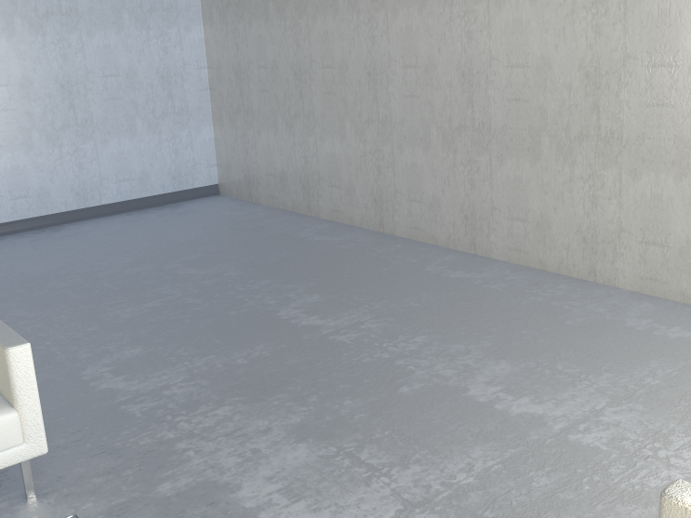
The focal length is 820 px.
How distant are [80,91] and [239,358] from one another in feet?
14.3

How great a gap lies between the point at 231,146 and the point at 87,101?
4.72 feet

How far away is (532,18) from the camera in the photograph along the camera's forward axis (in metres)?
5.06

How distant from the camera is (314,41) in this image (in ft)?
22.4

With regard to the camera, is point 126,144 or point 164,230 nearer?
point 164,230

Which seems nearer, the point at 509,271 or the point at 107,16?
the point at 509,271

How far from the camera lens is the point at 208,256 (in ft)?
20.5

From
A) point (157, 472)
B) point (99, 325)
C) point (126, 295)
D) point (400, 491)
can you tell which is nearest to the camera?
point (400, 491)

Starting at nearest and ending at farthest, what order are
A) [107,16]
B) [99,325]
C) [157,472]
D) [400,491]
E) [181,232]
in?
1. [400,491]
2. [157,472]
3. [99,325]
4. [181,232]
5. [107,16]

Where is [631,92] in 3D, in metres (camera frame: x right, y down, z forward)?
(1.61, -0.94, 4.64)

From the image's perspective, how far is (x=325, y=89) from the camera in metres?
6.86

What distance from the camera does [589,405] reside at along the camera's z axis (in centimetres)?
353

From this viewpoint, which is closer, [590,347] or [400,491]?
[400,491]

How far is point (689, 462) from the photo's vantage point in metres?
3.04

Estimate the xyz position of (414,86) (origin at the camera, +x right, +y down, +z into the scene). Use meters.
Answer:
(0.50, -1.26, 6.01)

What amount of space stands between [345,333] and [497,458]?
152cm

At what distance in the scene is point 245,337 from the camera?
14.9ft

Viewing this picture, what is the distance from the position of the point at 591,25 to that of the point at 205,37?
4559 mm

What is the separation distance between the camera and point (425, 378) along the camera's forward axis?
12.8 feet

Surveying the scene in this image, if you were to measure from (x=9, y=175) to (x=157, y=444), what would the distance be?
475 centimetres

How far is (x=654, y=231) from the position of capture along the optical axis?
4719mm

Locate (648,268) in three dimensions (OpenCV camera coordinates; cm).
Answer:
(176, 5, 480)

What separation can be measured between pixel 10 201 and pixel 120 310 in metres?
2.87
